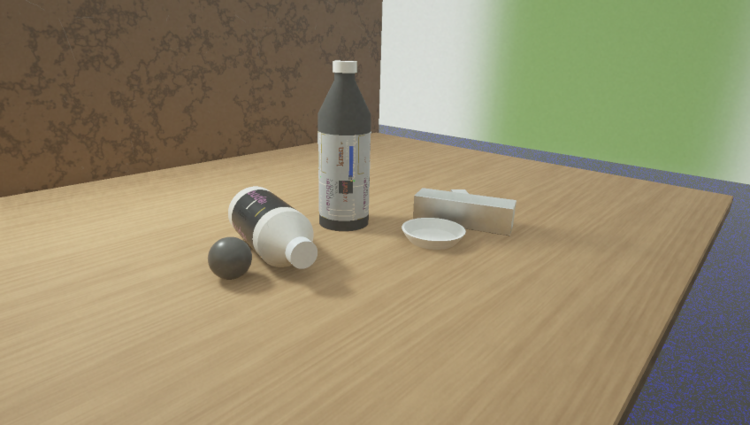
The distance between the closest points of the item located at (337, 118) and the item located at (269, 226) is 0.06 m.
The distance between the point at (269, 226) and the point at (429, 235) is 0.22 m.
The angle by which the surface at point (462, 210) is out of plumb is 0°.
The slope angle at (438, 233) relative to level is 2°.
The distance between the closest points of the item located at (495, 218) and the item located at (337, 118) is 0.06 m.
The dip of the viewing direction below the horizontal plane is 19°.
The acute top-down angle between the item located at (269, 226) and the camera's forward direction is 33°.
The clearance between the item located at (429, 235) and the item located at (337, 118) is 0.06 m.
